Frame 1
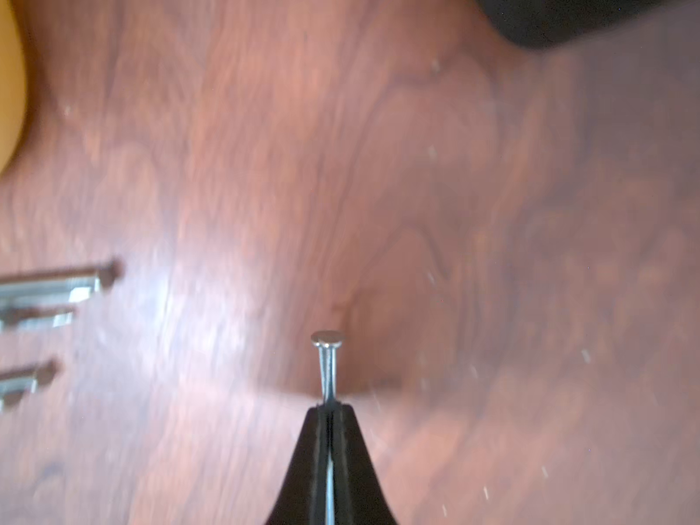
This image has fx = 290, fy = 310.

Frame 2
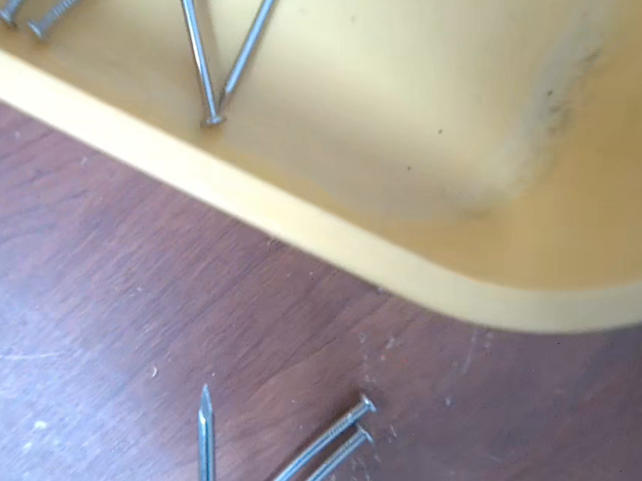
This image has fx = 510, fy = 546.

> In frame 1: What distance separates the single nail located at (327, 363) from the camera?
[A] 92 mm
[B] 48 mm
A
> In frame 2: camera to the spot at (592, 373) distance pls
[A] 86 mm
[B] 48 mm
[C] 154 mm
C
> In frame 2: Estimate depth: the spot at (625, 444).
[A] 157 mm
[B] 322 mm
A
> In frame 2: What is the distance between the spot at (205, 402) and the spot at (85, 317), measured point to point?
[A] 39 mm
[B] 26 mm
A
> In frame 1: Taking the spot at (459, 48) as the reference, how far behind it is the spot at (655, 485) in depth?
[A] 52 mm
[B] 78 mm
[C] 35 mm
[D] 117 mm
A
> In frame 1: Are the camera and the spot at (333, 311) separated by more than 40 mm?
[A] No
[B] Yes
B
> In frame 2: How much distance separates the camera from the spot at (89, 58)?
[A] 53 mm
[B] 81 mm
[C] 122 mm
C
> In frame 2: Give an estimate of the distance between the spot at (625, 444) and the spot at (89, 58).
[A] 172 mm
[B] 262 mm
A
